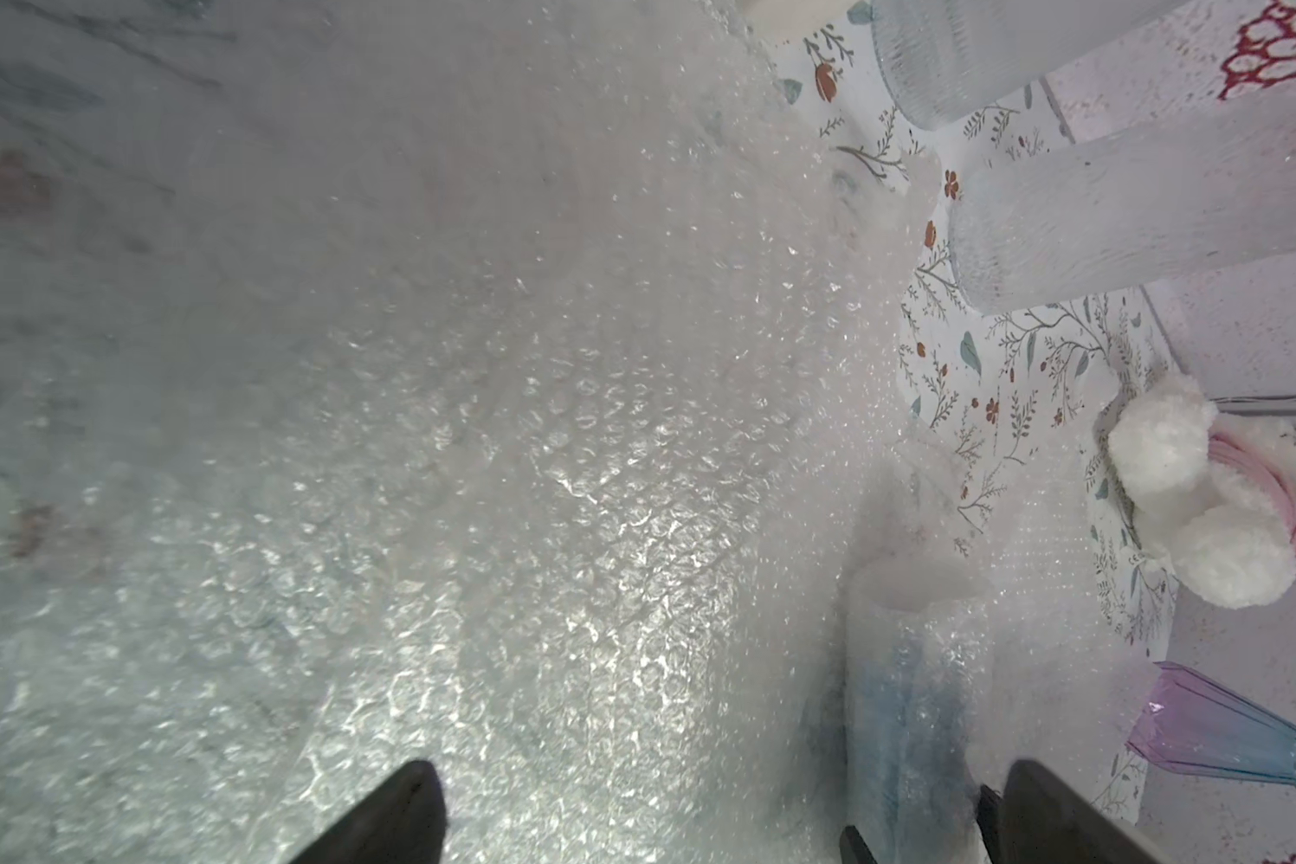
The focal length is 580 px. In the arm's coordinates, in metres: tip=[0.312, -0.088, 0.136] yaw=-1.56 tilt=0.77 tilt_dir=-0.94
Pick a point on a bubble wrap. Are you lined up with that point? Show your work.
Bubble wrap: at (421, 413)
Spot straight below the gripper: (495, 609)
Error right in the picture ≈ -0.021 m
Error up in the picture ≈ 0.060 m
Picture right, in the arm's axes = (cos(yaw), sin(yaw)) = (cos(-1.56), sin(-1.56)) = (0.011, -1.000)
Picture up, in the arm's axes = (-sin(yaw), cos(yaw)) = (1.000, 0.011)
Move = error right × picture right + error up × picture up = -0.021 × (0.011, -1.000) + 0.060 × (1.000, 0.011) = (0.060, 0.022) m
New position = tip + move = (0.312, -0.088) + (0.060, 0.022) = (0.372, -0.066) m
Distance to move = √(0.060² + 0.022²) = 0.064 m
Lined up (within 0.02 m)? 0.064 ≥ 0.02, so no
